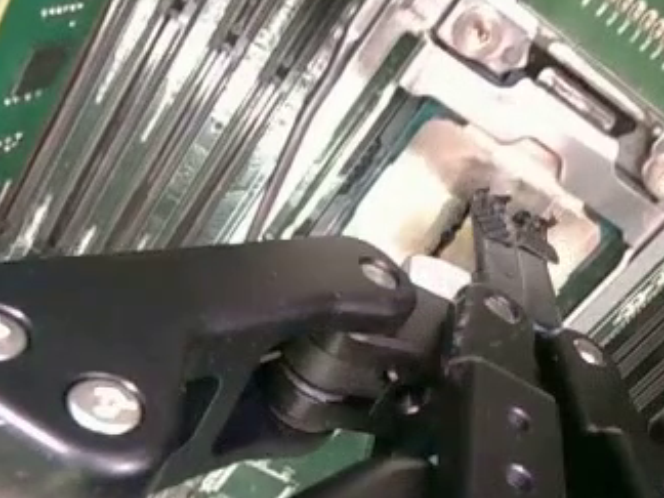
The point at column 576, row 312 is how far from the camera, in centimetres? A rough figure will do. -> 17 centimetres
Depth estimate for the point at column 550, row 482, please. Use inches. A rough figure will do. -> 3 inches
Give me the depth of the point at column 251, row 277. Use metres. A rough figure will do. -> 0.10 metres
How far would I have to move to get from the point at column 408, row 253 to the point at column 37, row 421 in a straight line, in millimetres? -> 103 millimetres
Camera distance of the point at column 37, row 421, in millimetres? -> 67 millimetres
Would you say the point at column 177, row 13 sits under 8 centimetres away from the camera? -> no
